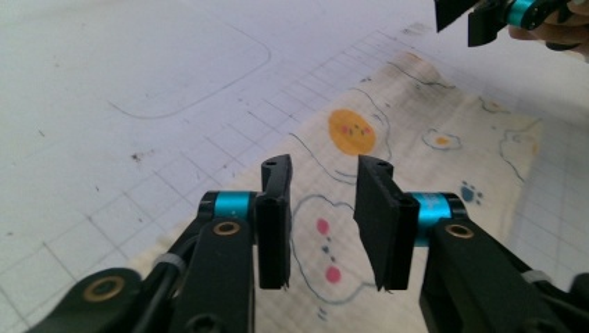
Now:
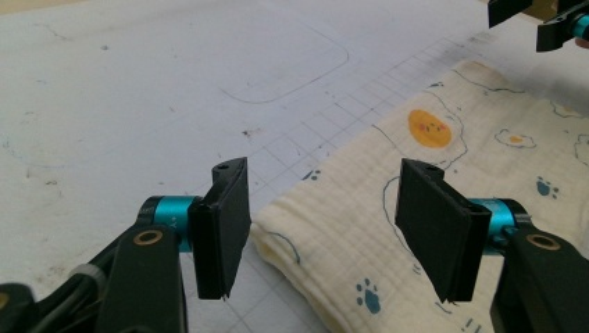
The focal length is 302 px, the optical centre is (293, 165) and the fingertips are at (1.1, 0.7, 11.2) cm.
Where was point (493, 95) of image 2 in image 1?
[425, 88]
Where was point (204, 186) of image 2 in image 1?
[70, 232]
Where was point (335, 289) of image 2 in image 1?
out of view
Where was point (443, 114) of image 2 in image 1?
[370, 113]
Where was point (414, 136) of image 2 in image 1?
[335, 142]
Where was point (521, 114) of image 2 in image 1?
[450, 111]
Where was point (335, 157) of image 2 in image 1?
[242, 176]
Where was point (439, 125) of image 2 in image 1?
[364, 127]
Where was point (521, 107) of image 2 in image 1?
[451, 103]
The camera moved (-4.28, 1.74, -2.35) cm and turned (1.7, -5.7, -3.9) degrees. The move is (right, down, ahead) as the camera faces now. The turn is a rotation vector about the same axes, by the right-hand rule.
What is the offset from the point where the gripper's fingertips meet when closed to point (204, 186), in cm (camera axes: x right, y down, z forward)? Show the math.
Same point in image 1: (70, 232)
Lens distortion: small
With the camera's turn undone = (70, 232) rotated by (-1.7, 5.7, 3.9) degrees = (108, 223)
Shift in x = 108 − 204 = -96 px
Pixels from centre = 108 − 293 = -185 px
Depth = (focal length × move right − pixels from centre × move ahead) ÷ shift = (302 × (-4.28) − (-185) × (-2.35)) ÷ (-96) = (-1292.56 − 434.75) ÷ (-96) = -1727.31 ÷ (-96) = 18.0 cm
Right of the camera = (x − centre x) × depth ÷ focal length = (204 − 293) × 18.0 ÷ 302 = -5.3 cm
Down from the camera = (y − centre y) × depth ÷ focal length = (186 − 165) × 18.0 ÷ 302 = 1.3 cm
From the fingertips = (right, down, depth) − fingertips = (-5.3, 1.3, 18.0) − (1.1, 0.7, 11.2) = (-6.4, 0.6, 6.8) cm
Between the fingers? no
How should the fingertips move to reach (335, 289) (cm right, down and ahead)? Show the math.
Same point in image 1: out of view, so can't triangulate
Depth by eye ≈ 13.6 cm
Right of the camera = (x − centre x) × depth ÷ focal length = (335 − 293) × 13.6 ÷ 302 = 1.9 cm
Down from the camera = (y − centre y) × depth ÷ focal length = (289 − 165) × 13.6 ÷ 302 = 5.6 cm
From the fingertips = (right, down, depth) − fingertips = (1.9, 5.6, 13.6) − (1.1, 0.7, 11.2) = (0.8, 4.9, 2.4) cm
Between the fingers? no
